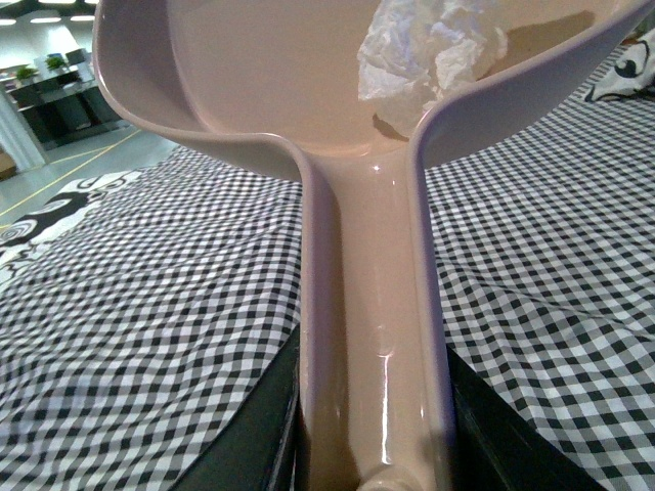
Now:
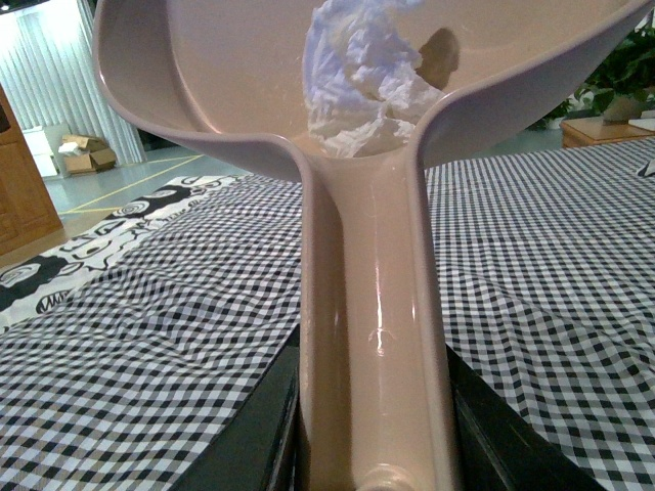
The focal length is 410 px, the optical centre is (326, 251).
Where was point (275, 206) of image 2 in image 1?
[183, 206]
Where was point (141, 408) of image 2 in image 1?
out of view
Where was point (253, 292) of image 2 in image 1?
[155, 345]
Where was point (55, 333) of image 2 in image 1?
out of view
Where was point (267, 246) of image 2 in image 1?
[173, 267]
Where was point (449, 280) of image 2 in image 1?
hidden
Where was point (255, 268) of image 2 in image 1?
[157, 306]
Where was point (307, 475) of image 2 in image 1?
on the gripper
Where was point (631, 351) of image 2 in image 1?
out of view
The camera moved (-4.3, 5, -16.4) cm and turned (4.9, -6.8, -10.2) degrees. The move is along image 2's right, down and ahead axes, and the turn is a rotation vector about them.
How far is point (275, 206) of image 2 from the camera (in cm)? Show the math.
In image 1: (183, 206)
Lens distortion: small
With the camera's turn undone = (183, 206) rotated by (-4.9, 6.8, 10.2) degrees = (243, 223)
Parallax in x = 243 − 275 = -32 px
Pixels from centre = 243 − 326 = -83 px
Depth = (focal length × move right − pixels from centre × move ahead) ÷ parallax = (410 × (-4.3) − (-83) × (-16.4)) ÷ (-32) = (-1763 − 1361.2) ÷ (-32) = -3124.2 ÷ (-32) = 97.6 cm
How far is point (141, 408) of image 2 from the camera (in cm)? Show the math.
In image 1: out of view, so can't triangulate
Depth by eye ≈ 41.9 cm
